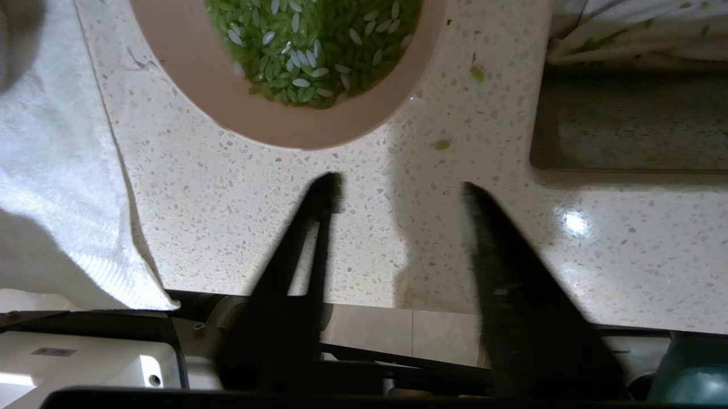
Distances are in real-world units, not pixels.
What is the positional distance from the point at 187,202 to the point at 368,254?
0.136 metres

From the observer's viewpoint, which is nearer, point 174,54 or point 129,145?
point 174,54

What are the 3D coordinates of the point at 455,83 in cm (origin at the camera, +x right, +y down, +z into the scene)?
(4.5, -6.1, 18.5)

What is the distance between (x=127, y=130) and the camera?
0.241 m

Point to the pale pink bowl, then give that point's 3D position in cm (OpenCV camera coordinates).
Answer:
(284, 108), at (-4.1, -4.8, 18.4)

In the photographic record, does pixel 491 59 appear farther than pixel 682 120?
No

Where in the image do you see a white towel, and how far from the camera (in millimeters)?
(56, 187), 269 millimeters

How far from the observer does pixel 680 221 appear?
20.4 cm

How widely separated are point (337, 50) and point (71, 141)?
0.665 ft

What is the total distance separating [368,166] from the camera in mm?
220

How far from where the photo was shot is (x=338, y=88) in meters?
0.185

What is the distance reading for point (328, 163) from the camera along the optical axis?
223mm

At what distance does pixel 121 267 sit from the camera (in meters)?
0.301

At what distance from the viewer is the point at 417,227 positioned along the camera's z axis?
0.232 metres

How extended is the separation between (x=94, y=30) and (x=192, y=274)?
182 millimetres

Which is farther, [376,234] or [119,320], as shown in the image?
[119,320]

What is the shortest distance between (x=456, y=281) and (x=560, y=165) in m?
0.096

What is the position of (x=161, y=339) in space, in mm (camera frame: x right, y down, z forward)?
(-193, 128, 341)

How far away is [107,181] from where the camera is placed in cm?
26.2
